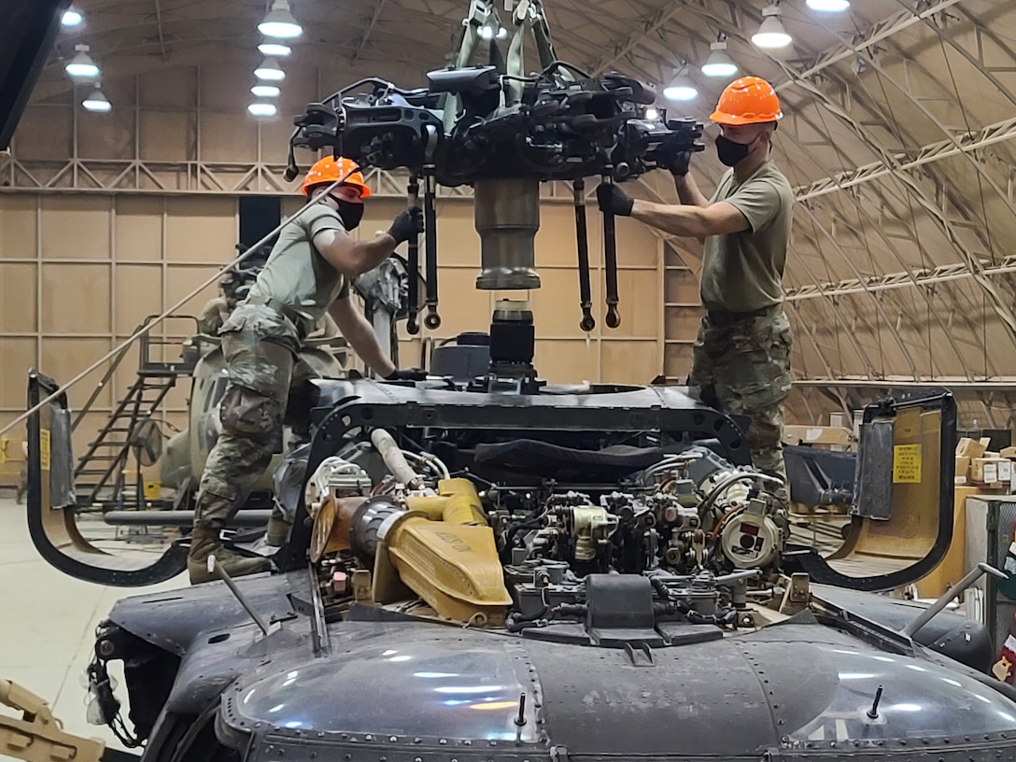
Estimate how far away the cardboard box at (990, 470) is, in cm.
1045.3
